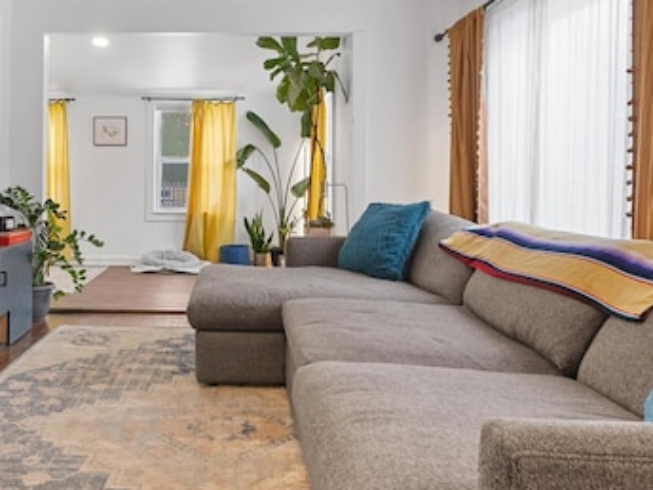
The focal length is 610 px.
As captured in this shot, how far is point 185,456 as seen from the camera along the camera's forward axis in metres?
2.15

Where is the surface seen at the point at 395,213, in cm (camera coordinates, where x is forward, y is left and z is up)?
(356, -37, 19)

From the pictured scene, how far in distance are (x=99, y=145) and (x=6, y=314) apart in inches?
176

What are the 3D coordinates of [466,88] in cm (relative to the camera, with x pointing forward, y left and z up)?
(410, -88, 103)

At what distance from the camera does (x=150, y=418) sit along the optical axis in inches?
96.8

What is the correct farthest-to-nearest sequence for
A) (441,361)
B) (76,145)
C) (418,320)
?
1. (76,145)
2. (418,320)
3. (441,361)

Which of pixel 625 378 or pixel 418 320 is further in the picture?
pixel 418 320

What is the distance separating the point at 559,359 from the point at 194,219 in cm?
605

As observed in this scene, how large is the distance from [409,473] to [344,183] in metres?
3.96

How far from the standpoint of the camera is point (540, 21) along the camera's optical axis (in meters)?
3.27

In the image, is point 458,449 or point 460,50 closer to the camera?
point 458,449

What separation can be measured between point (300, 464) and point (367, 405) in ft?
2.56

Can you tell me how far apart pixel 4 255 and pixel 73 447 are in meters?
1.65

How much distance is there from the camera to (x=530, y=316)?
2.23 metres

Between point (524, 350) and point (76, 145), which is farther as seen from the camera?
point (76, 145)

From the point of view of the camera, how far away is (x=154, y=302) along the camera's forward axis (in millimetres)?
4932

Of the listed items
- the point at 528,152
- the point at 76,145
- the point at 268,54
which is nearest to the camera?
the point at 528,152

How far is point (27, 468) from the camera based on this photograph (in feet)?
6.51

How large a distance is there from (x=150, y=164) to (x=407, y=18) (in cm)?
412

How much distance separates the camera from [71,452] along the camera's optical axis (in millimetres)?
2117

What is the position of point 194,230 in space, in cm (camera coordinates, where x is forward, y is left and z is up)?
(759, 168, 18)

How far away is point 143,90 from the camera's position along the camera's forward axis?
24.2 feet

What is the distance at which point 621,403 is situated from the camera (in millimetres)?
1737
